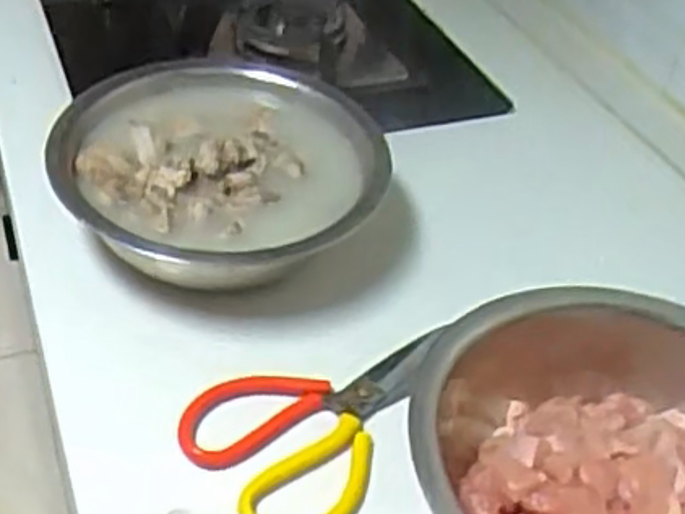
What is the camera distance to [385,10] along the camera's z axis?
1071mm

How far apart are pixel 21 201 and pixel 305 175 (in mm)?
305

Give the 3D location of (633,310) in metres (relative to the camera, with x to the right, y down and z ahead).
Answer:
(0.192, 0.034, 0.668)

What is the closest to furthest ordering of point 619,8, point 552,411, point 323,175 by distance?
point 552,411 < point 323,175 < point 619,8

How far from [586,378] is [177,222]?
31.1 cm

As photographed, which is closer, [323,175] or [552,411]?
[552,411]

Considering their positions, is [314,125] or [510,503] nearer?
[510,503]

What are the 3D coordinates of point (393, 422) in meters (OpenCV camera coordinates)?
(0.034, 0.115, 0.690)

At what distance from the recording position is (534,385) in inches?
26.88

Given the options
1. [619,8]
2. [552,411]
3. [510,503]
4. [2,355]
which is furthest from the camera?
[2,355]

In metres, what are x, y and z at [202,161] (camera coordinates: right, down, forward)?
(-0.111, -0.076, 0.736)

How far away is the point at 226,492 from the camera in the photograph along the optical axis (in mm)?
617

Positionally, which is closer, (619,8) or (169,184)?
(169,184)

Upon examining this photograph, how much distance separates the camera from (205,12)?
1.059 m

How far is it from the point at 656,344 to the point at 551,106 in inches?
14.37

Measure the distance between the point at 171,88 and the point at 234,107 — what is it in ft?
0.199

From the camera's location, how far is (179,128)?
2.607 ft

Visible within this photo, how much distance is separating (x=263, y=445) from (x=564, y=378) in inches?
8.28

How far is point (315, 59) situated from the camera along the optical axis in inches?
39.09

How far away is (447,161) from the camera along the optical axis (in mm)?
937

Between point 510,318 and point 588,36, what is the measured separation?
0.401 m

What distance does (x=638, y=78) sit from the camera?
0.932 m

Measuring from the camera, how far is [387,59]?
99.3cm
